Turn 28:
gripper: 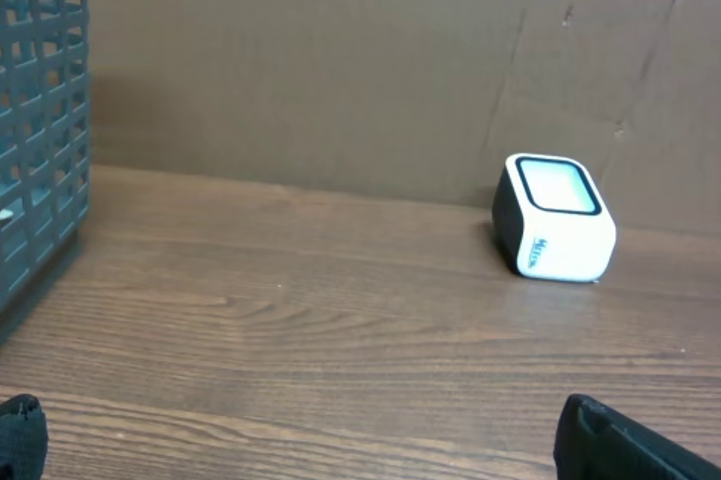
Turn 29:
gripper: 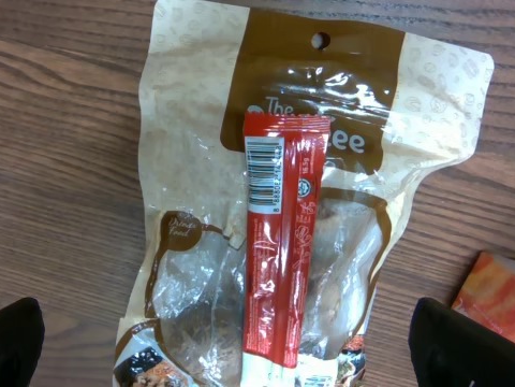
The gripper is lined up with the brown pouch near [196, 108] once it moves 0.4 inches to the left and 1.5 inches up.
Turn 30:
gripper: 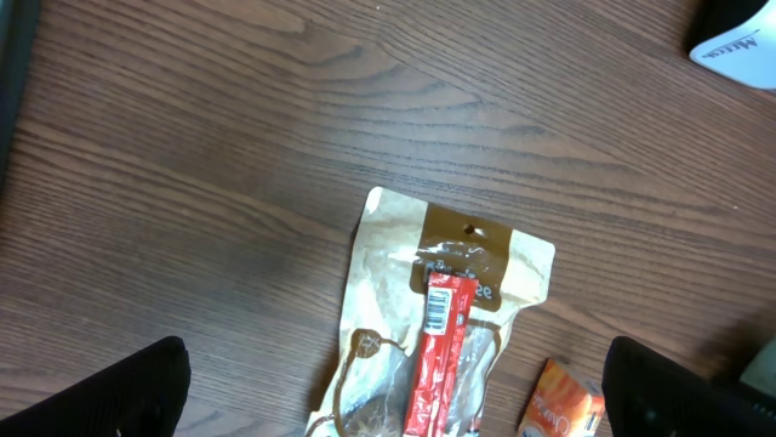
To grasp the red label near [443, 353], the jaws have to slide right.
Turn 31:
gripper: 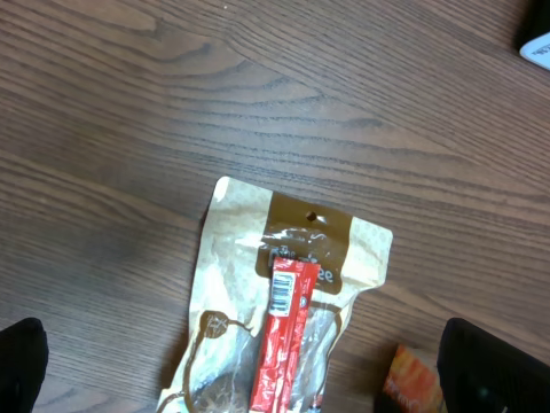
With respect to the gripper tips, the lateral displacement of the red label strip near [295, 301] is 1.7 inches to the right.
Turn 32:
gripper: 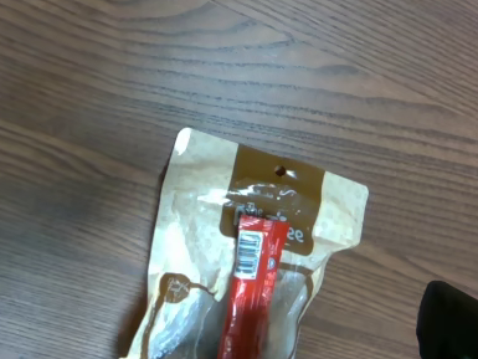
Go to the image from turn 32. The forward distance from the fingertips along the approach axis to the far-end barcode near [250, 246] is 5.6 inches.
